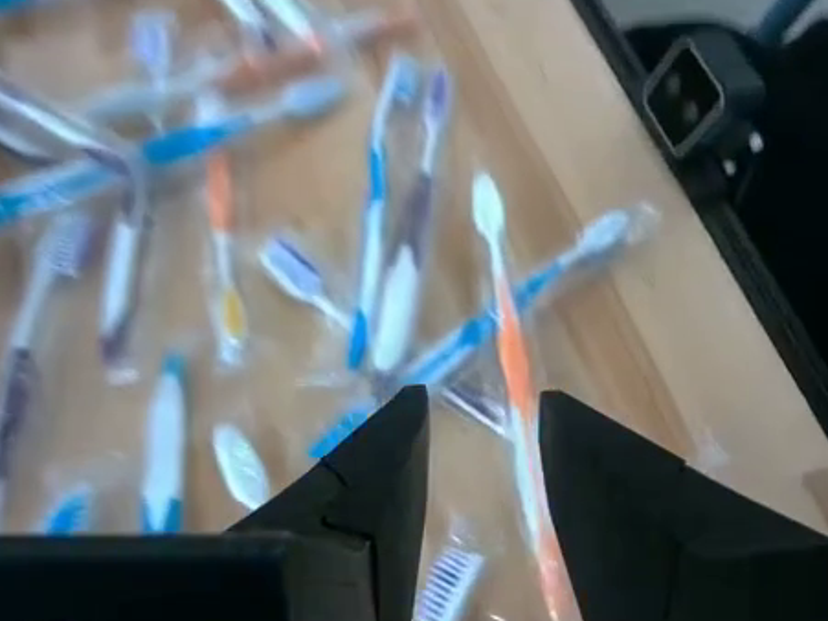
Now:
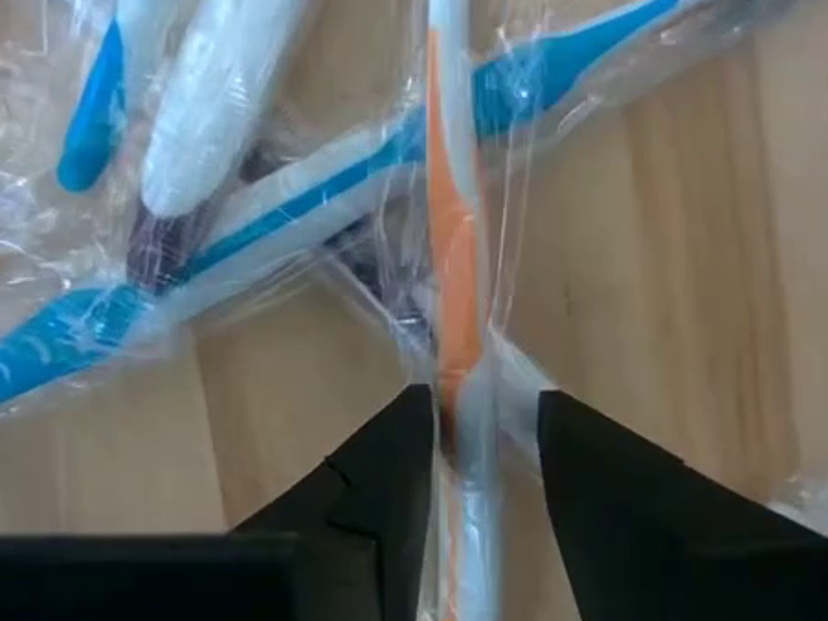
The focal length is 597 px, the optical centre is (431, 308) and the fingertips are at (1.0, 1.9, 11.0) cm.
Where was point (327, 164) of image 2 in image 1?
[445, 346]
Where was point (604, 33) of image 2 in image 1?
[534, 282]
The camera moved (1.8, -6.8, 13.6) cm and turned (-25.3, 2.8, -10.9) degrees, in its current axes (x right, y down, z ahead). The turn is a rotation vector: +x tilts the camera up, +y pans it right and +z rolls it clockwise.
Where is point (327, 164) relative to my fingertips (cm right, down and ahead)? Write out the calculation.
Match in image 1: (445, 346)
Lens distortion: small
With the camera's turn undone = (445, 346) rotated by (25.3, -2.8, 10.9) degrees = (434, 72)
Disparity in x = 434 - 327 = 107 px
Pixels from centre = 434 - 431 = 3 px
Depth = (focal length * move right - pixels from centre * move ahead) / disparity = (597 * 1.8 - 3 * 13.6) / 107 = (1074.6 - 40.8) / 107 = 1033.8 / 107 = 9.7 cm
Right of the camera = (x - centre x) * depth / focal length = (327 - 431) * 9.7 / 597 = -1.7 cm
Down from the camera = (y - centre y) * depth / focal length = (164 - 308) * 9.7 / 597 = -2.3 cm
Offset = (right, down, depth) - fingertips = (-1.7, -2.3, 9.7) - (1.0, 1.9, 11.0) = (-2.7, -4.2, -1.3) cm
Is that point where the fingertips would close? no
